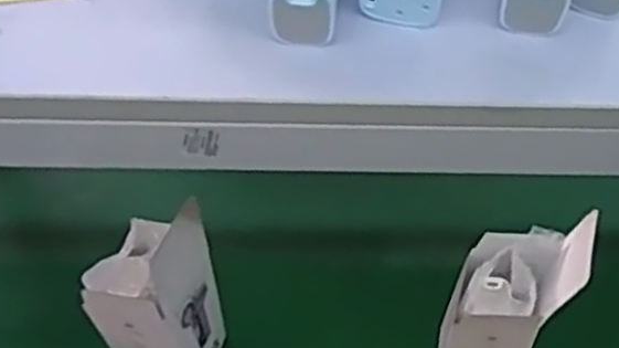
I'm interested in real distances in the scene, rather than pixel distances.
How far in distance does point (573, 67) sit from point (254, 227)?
75.9 cm

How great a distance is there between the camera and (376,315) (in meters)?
1.162

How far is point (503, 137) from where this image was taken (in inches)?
17.35

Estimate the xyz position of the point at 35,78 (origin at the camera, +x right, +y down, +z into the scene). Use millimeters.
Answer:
(-133, -46, 409)

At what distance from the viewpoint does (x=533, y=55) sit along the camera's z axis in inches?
16.16

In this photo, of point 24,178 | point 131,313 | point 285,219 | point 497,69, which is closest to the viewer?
point 497,69

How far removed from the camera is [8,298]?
0.974 metres

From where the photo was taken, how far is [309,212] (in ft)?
3.715

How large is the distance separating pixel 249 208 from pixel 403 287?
0.244 m

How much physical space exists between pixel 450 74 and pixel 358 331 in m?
0.806

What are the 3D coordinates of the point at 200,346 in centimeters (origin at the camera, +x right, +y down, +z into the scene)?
(-10.0, 15.8, 75.8)

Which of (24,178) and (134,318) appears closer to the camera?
(134,318)

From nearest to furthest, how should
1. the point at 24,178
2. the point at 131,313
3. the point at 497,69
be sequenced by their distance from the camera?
the point at 497,69 → the point at 131,313 → the point at 24,178

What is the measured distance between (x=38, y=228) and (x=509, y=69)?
28.65 inches

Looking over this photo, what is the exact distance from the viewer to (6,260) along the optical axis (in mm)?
977

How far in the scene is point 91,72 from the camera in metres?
0.411

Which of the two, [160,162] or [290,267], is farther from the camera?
[290,267]

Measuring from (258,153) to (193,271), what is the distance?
274 millimetres

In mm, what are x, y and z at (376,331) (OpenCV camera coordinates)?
(96, 224, 1163)

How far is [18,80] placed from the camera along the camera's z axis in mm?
409

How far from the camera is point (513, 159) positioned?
1.451ft

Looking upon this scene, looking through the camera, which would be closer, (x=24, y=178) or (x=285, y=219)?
(x=24, y=178)

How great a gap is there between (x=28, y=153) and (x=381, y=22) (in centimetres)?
18.9
